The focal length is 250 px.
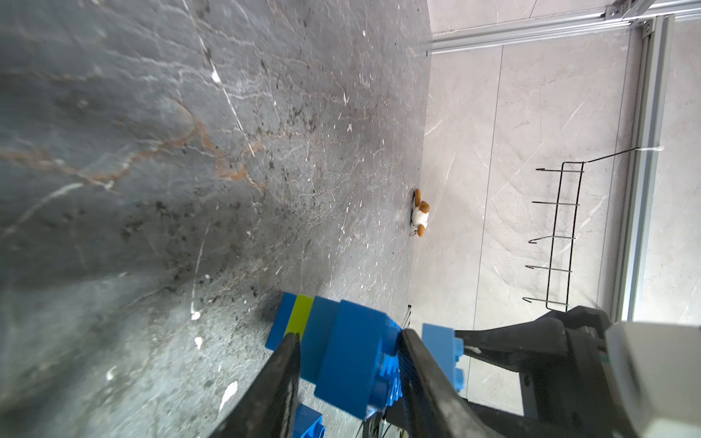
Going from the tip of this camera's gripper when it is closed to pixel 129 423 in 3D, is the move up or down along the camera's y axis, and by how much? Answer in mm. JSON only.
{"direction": "down", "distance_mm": 19}

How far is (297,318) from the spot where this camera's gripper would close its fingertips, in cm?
6.0

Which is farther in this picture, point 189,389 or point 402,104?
point 402,104

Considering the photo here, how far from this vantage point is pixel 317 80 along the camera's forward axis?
0.171 m

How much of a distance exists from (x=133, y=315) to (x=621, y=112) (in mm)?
894

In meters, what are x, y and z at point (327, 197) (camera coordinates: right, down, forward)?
(-0.018, -0.010, 0.201)

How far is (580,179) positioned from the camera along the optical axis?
59.5 centimetres

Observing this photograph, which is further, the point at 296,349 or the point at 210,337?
the point at 210,337

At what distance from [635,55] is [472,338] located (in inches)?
32.02

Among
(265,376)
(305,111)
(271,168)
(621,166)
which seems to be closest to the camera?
(265,376)

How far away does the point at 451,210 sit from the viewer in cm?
71.0

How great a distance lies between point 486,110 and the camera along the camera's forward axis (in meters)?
0.676

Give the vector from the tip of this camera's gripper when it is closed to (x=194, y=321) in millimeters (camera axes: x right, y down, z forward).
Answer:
(-66, -6, 8)

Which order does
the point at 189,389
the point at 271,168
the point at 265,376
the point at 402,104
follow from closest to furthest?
the point at 265,376 → the point at 189,389 → the point at 271,168 → the point at 402,104

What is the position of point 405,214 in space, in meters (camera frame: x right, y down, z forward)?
(0.124, 0.011, 0.538)

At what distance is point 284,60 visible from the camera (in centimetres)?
13.9

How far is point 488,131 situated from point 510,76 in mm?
143

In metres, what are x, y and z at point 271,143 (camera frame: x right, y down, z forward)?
(-0.043, -0.034, 0.135)

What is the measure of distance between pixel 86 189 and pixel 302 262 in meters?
0.120

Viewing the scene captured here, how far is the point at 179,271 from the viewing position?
3.77 inches

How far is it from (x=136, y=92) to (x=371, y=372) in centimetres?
12.4

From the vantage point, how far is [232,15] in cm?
10.6

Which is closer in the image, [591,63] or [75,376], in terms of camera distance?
[75,376]

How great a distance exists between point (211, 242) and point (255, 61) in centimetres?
8.4

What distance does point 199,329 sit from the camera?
10.6cm

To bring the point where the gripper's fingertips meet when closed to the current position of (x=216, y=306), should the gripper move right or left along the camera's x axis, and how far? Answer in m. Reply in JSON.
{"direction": "left", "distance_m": 0.061}

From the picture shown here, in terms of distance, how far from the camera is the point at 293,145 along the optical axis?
0.153 m
